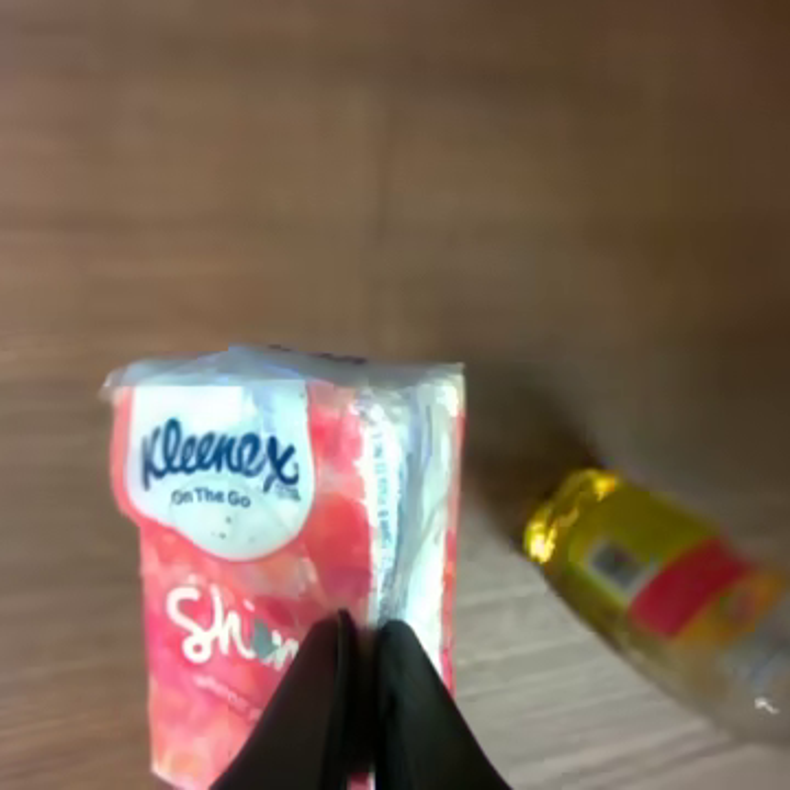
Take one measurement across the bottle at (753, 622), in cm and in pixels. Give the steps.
Real size ~ 5.2 cm
Edges: (700, 707), (784, 575)
Apparent size = sqrt((784 - 700)**2 + (707 - 575)**2) = 156 px
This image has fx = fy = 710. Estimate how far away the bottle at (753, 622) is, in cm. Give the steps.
Depth = focal length * real size / apparent size = 710 * 5.2 / 156 = 23.7 cm
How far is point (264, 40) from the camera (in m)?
0.248
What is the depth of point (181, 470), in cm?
11.3
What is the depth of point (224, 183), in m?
0.256
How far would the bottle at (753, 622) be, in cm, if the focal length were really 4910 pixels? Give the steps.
Depth = focal length * real size / apparent size = 4910 * 5.2 / 156 = 163.7 cm
